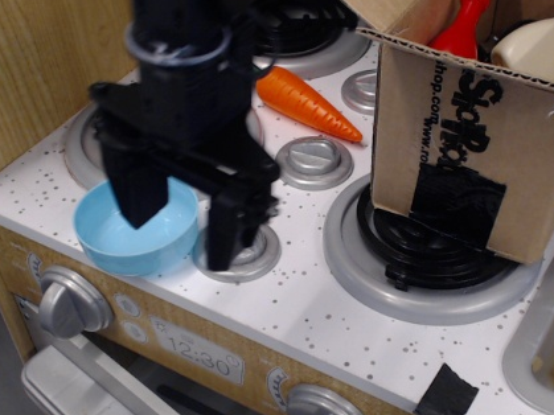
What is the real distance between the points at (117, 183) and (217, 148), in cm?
6.6
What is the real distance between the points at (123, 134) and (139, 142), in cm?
0.8
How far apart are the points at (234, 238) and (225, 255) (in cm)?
1.4
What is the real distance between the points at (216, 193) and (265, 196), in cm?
2.2
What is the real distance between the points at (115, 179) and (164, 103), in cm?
6.4
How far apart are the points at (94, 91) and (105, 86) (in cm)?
0.6
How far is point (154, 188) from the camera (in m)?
0.402
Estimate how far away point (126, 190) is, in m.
0.383
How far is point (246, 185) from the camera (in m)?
0.344
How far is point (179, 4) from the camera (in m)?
0.295
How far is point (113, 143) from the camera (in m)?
0.364
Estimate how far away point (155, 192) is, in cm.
40.5
